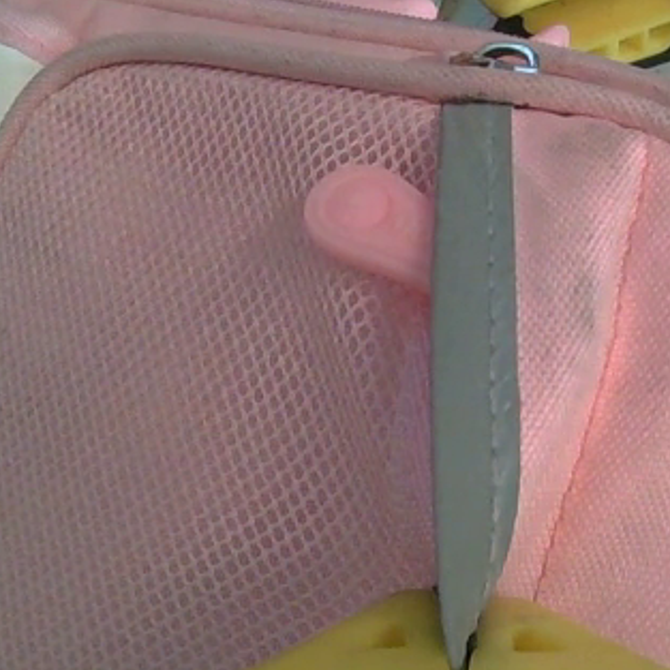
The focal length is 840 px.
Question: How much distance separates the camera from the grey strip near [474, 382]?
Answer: 9.9 cm

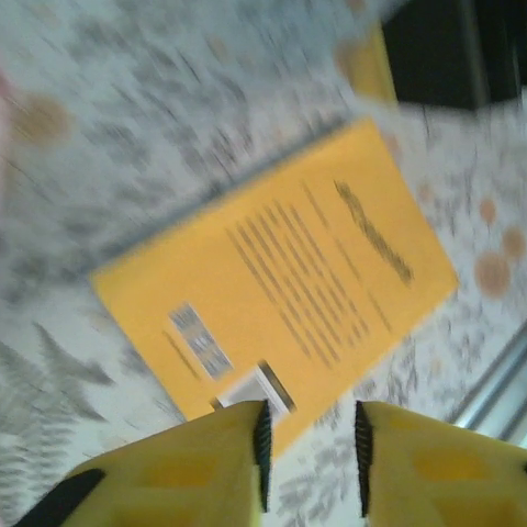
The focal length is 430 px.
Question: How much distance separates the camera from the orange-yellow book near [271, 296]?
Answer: 25.7 cm

